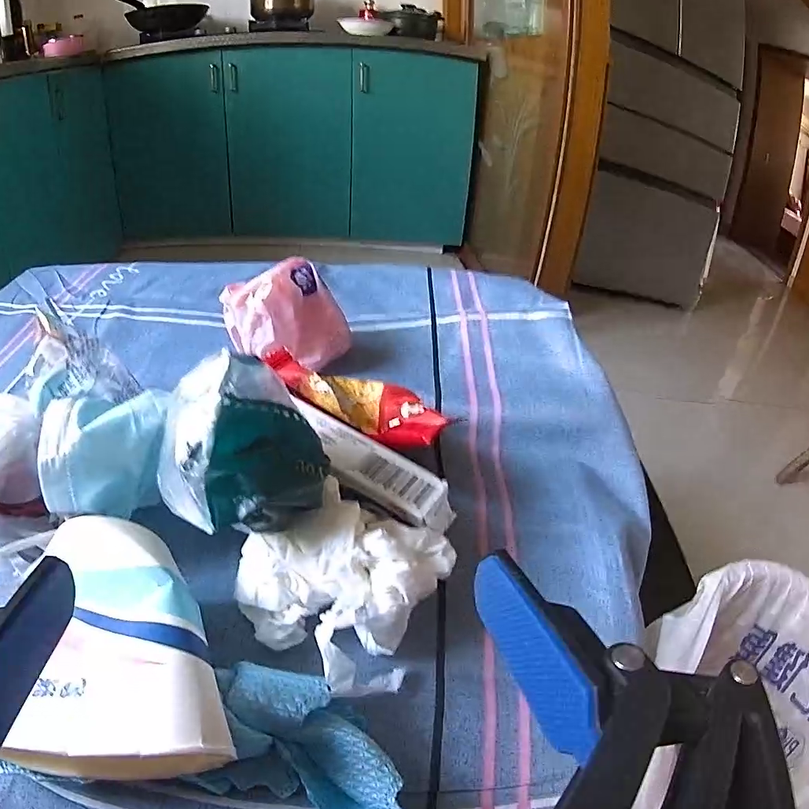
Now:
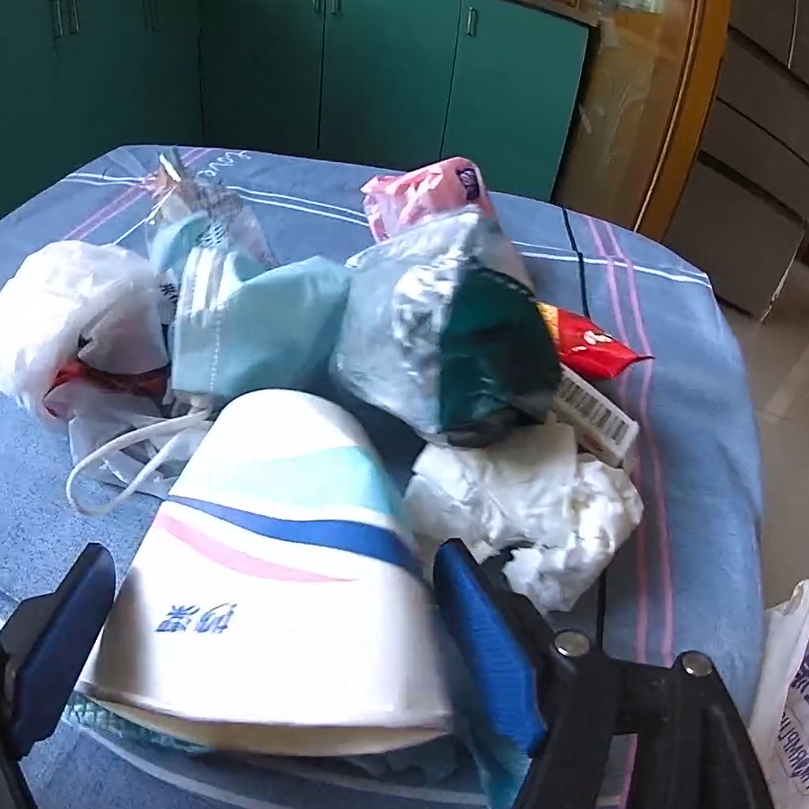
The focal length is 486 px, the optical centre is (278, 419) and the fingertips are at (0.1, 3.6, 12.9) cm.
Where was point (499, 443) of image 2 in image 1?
[293, 526]
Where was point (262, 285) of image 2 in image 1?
[97, 428]
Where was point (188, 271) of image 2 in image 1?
[44, 424]
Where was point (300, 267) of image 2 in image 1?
[129, 407]
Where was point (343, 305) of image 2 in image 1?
[161, 433]
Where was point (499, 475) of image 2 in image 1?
[298, 552]
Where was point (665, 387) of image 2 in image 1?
[518, 428]
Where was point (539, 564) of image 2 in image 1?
[337, 622]
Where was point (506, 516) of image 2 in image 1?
[310, 583]
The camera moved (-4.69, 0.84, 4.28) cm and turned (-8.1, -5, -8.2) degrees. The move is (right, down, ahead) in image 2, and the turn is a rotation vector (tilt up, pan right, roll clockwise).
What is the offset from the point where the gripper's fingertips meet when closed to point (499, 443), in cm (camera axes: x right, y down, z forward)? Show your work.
Same point in image 1: (293, 526)
Lens distortion: too large to triangulate
Depth by eye: about 12.7 cm
Right of the camera: about 6.2 cm
Down from the camera: about 0.7 cm
From the fingertips = (right, down, depth) - fingertips = (6.2, 0.7, 12.7) - (0.1, 3.6, 12.9) = (6.1, -2.9, -0.2) cm
Would the fingertips close on that exact spot? no
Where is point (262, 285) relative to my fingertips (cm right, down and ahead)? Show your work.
Same point in image 1: (97, 428)
Lens distortion: too large to triangulate
Depth by eye: about 13.5 cm
Right of the camera = (x - centre x) * depth / focal length = (262 - 278) * 13.5 / 486 = -0.4 cm
Down from the camera = (y - centre y) * depth / focal length = (285 - 419) * 13.5 / 486 = -3.7 cm
From the fingertips = (right, down, depth) - fingertips = (-0.4, -3.7, 13.5) - (0.1, 3.6, 12.9) = (-0.5, -7.3, 0.6) cm
Would the fingertips close on that exact spot? no
